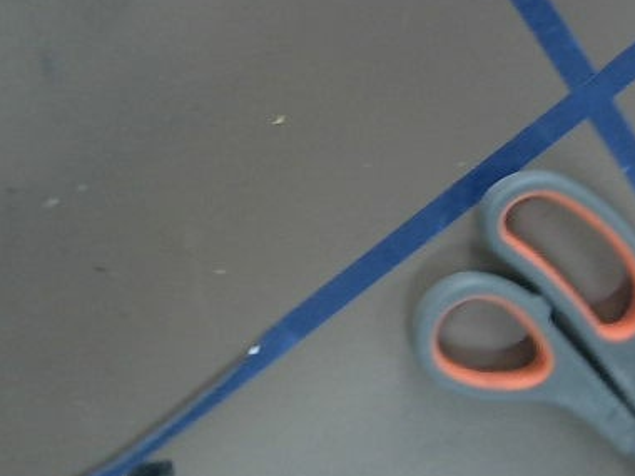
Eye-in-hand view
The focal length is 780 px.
1. Find the depth of the point at (328, 109). Answer in a sentence.
From the viewpoint of this photo, the point at (328, 109) is 9.1 inches away.
2. From this vantage point, how far off is the point at (563, 62)? Answer in a sentence.
As far as I can tell, the point at (563, 62) is 9.2 inches from the camera.
3. how much farther is the point at (249, 473) compared to the point at (62, 102)
Answer in a sentence.
Along the optical axis, the point at (249, 473) is offset behind the point at (62, 102) by 1.5 inches.
4. How far does the point at (634, 438) lie from the point of view of this shot? Answer in a sentence.
The point at (634, 438) is at a depth of 10.6 inches.
5. What's the depth of the point at (308, 299) in this frame? Answer in a sentence.
The point at (308, 299) sits 9.7 inches from the camera.
6. Quick one: depth of the point at (493, 311)? Answer in a sentence.
The estimated depth of the point at (493, 311) from the camera is 10.0 inches.
7. The point at (563, 62) to the point at (493, 311), how far? Answer in a sentence.
From the point at (563, 62) to the point at (493, 311) it is 3.3 inches.
